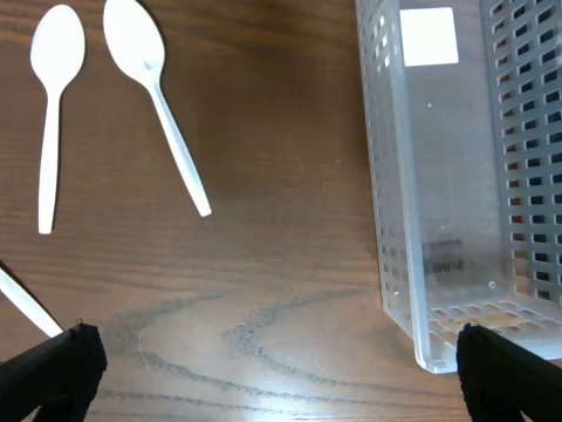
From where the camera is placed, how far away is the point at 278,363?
0.953 ft

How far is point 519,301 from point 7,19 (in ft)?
1.44

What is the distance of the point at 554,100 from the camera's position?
0.831ft

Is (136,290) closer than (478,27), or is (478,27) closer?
(136,290)

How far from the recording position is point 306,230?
0.963 ft

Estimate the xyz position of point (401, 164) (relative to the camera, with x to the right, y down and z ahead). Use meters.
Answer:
(0.065, -0.025, 0.208)

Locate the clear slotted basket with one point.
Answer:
[554, 176]

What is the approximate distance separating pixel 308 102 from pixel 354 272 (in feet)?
0.45

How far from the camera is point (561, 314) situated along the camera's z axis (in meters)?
0.25

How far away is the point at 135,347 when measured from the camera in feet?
0.92

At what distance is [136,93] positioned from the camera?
0.928 feet

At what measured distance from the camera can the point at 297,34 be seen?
0.29 m

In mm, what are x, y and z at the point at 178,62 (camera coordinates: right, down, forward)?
(-78, -112, 286)

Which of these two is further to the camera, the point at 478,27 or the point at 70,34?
the point at 478,27

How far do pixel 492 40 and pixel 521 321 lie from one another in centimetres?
21.5

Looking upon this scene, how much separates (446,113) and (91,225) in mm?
287

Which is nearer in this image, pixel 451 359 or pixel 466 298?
pixel 451 359

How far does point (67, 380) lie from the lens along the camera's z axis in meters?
0.08
